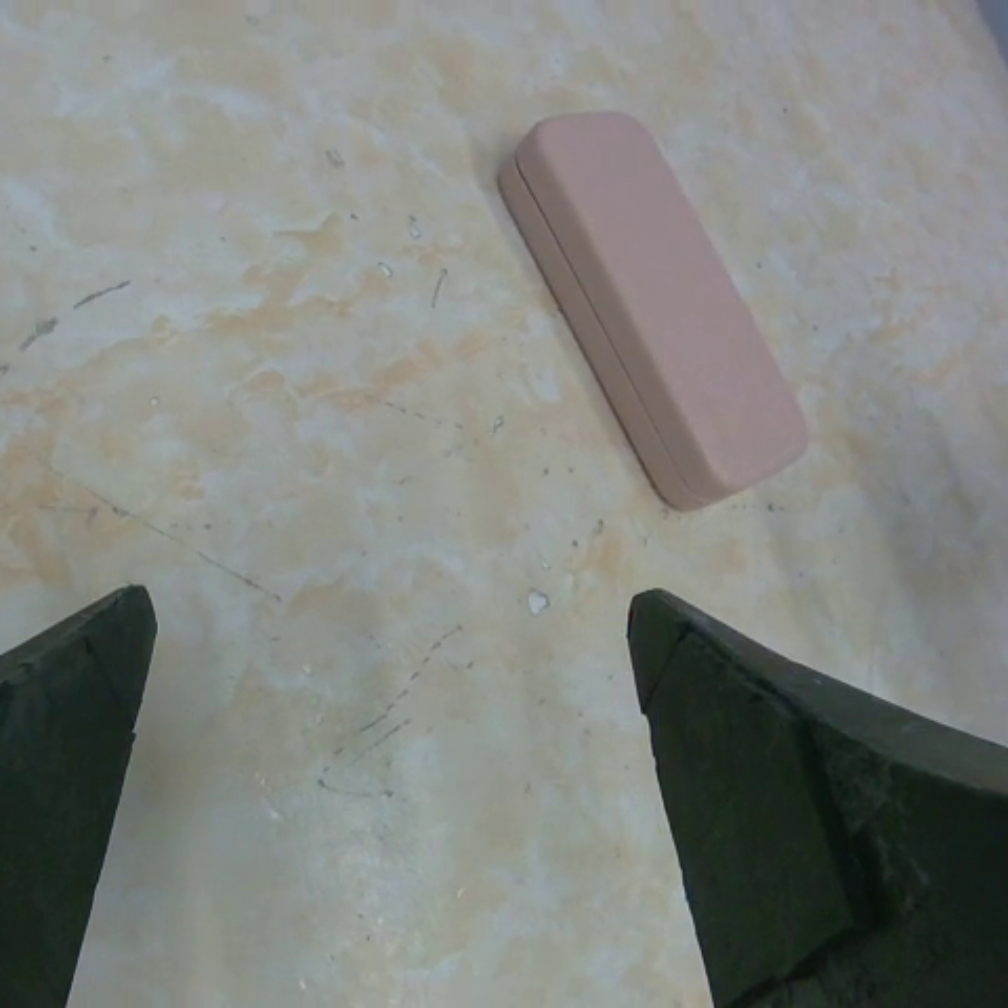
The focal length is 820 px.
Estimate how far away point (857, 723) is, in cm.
8.6
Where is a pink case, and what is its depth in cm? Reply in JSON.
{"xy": [677, 351], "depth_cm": 30.6}
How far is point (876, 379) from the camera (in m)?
0.416
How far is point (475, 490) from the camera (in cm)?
28.3
